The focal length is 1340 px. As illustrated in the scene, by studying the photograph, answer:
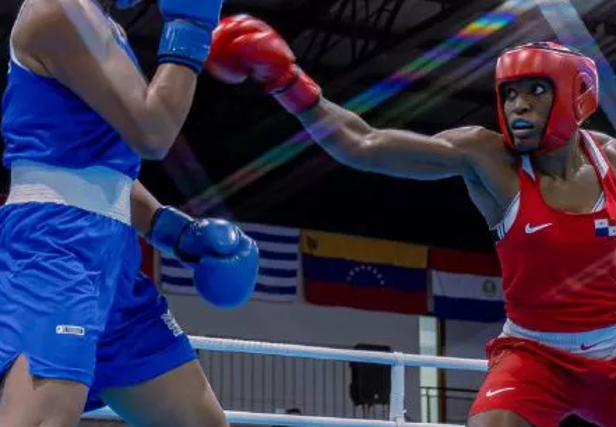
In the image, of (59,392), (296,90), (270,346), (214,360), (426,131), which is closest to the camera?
(59,392)

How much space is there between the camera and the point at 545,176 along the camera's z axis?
327 cm

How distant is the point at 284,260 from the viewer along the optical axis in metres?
14.6

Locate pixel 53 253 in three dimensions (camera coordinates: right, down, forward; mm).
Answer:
(-416, 65, 2191)

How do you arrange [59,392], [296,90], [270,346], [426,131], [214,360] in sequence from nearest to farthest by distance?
1. [59,392]
2. [296,90]
3. [270,346]
4. [214,360]
5. [426,131]

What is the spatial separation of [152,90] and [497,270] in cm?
1401

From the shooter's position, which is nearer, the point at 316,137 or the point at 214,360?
the point at 316,137

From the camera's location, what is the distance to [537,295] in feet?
10.4

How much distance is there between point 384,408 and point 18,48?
11.4m

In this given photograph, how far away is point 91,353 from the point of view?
217 centimetres

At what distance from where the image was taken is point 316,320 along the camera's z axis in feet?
48.6

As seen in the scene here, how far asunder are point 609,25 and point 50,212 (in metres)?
12.0

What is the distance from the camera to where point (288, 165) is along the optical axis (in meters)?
15.1

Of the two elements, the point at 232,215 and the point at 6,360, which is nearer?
the point at 6,360

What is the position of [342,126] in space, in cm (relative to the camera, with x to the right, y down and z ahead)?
(8, -21, 317)

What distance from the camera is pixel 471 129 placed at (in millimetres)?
3268

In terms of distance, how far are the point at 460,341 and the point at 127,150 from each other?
44.6ft

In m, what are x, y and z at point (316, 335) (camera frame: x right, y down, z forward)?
(0.09, 1.34, 14.76)

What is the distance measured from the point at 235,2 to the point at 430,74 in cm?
229

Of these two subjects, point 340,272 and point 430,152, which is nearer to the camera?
point 430,152

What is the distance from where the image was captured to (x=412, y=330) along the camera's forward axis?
15291 millimetres

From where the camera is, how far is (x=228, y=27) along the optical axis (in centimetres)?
298

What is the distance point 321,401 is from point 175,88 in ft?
37.8
